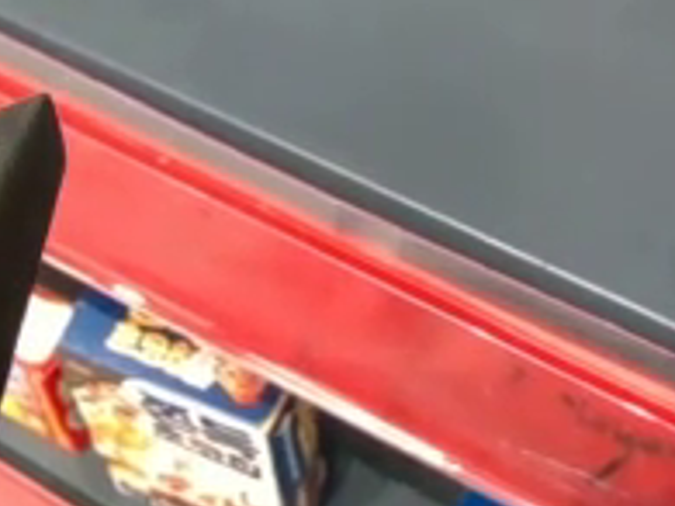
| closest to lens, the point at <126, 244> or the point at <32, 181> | The point at <32, 181>. |
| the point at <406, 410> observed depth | 0.223 metres. |
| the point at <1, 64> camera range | 0.244 metres. |
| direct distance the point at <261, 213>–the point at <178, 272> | 0.025 metres. |
